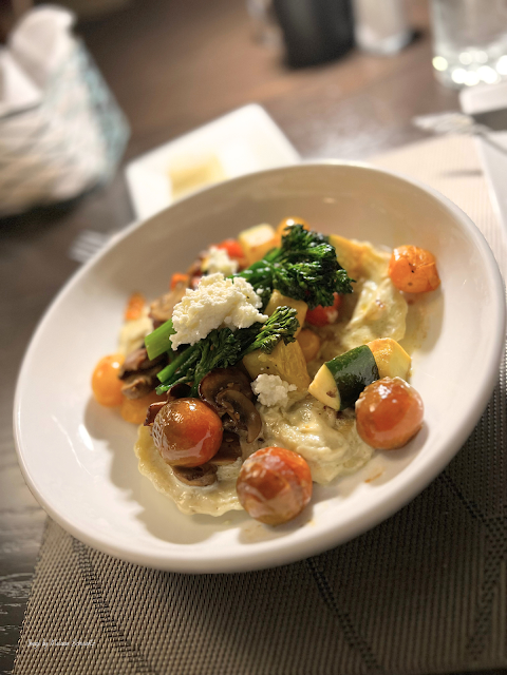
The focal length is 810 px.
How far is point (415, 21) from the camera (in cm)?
69.5
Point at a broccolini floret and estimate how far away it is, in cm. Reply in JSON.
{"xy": [227, 349], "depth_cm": 37.0}
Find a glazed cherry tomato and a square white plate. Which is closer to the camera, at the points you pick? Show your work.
Glazed cherry tomato: pixel (274, 485), depth ≈ 31.8 cm
Square white plate: pixel (207, 141), depth ≈ 60.1 cm
Compare the depths: 31.8 < 60.1
Closer: glazed cherry tomato
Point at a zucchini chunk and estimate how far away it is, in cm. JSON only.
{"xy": [344, 378], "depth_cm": 34.6}
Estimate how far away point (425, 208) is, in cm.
38.7
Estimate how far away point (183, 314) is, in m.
0.374
